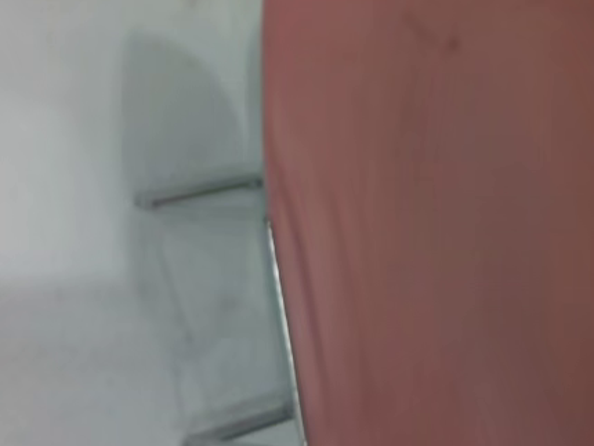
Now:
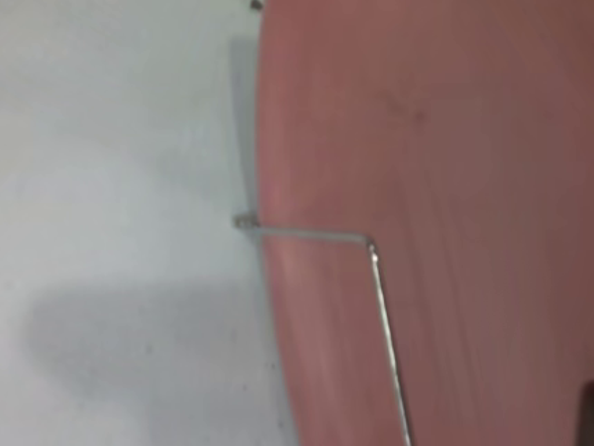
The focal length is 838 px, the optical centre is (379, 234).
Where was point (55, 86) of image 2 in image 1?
out of view
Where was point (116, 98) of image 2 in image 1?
[42, 61]
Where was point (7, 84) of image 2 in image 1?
out of view
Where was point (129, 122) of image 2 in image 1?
[52, 84]
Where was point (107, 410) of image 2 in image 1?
[16, 352]
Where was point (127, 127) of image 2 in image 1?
[51, 89]
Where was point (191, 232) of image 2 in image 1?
[106, 192]
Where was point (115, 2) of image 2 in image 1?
out of view
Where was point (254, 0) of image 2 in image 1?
out of view
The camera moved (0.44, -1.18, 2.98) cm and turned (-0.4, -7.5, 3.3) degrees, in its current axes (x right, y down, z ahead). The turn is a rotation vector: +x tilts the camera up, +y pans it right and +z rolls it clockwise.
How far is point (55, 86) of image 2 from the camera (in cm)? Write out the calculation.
Same point in image 1: out of view, so can't triangulate
Estimated depth ≈ 25.7 cm
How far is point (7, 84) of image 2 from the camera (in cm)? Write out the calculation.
Same point in image 1: out of view, so can't triangulate
Estimated depth ≈ 25.3 cm
